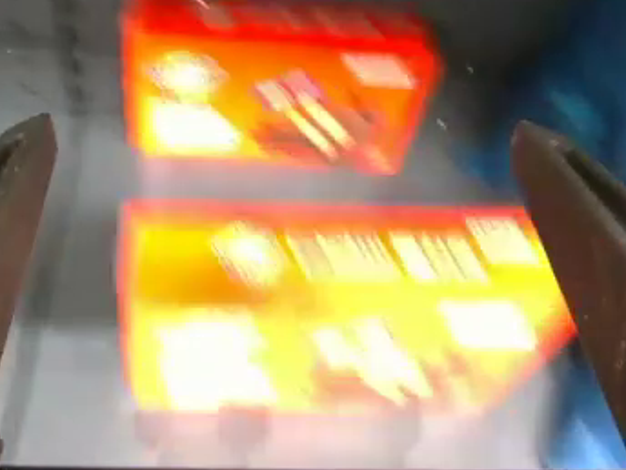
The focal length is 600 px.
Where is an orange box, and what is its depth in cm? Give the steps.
Location: (286, 82)
Endpoints: (123, 71), (428, 94)
Apparent span = √((428 - 123)² + (94 - 71)²) = 306 px
True span ≈ 19.3 cm
Distance = focal length × true span / apparent span = 600 × 19.3 / 306 = 37.8 cm
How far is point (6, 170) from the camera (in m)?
0.101
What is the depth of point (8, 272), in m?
0.097
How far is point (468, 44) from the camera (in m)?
0.398
